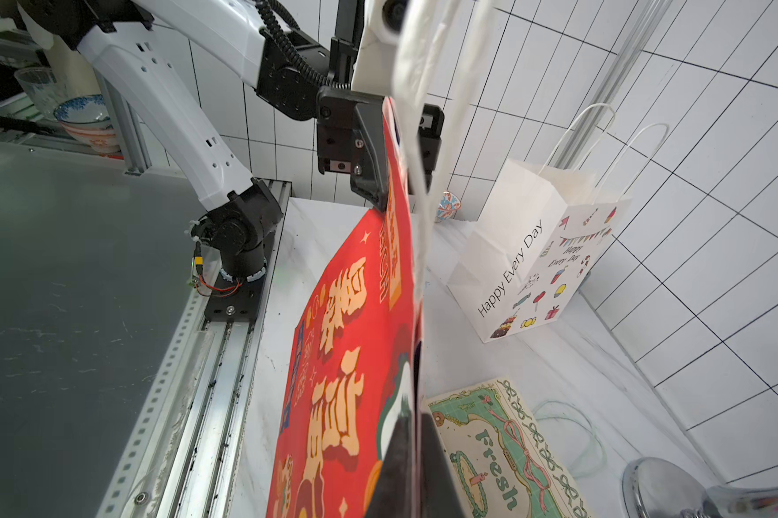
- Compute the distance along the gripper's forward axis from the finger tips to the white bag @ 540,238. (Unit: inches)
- 13 inches
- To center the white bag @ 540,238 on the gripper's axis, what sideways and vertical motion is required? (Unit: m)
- 0.18 meters right, 0.07 meters down
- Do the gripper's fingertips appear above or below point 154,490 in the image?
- above
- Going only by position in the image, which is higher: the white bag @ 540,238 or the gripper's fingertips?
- the white bag @ 540,238
